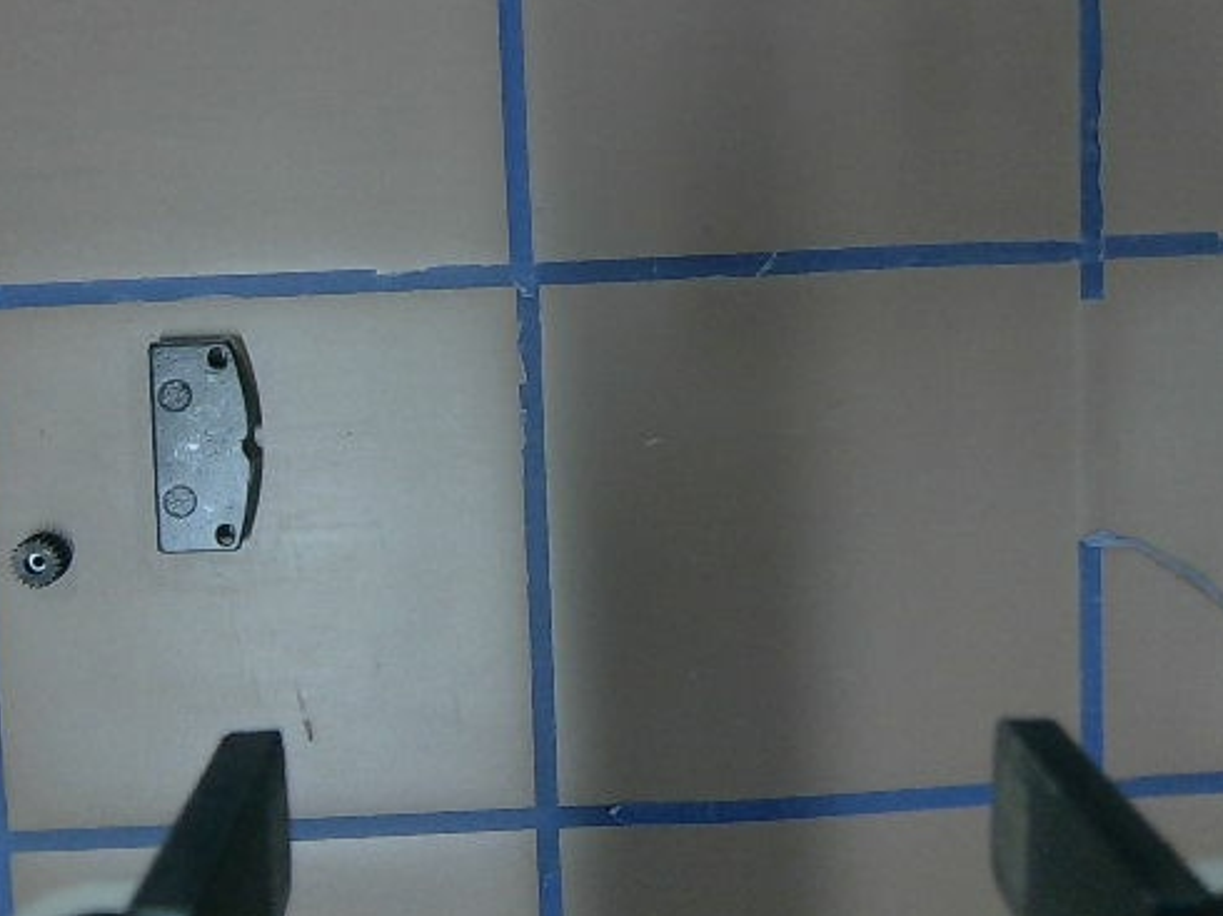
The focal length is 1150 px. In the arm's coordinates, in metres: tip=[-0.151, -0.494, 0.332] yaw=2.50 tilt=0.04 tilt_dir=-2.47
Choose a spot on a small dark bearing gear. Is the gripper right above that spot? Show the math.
Small dark bearing gear: at (41, 560)
Spot straight below the gripper: (565, 417)
Gap right in the picture ≈ -0.224 m
Gap up in the picture ≈ -0.058 m
Picture right, in the arm's axes = (cos(yaw), sin(yaw)) = (cos(2.50), sin(2.50)) = (-0.801, 0.598)
Picture up, in the arm's axes = (-sin(yaw), cos(yaw)) = (-0.598, -0.801)
Move = gap right × picture right + gap up × picture up = -0.224 × (-0.801, 0.598) + (-0.058) × (-0.598, -0.801) = (0.214, -0.087) m
New position = tip + move = (-0.151, -0.494) + (0.214, -0.087) = (0.063, -0.581) m
Length of the move = √(0.214² + (-0.087)²) = 0.231 m
Lined up (within 0.02 m)? 0.231 ≥ 0.02, so no
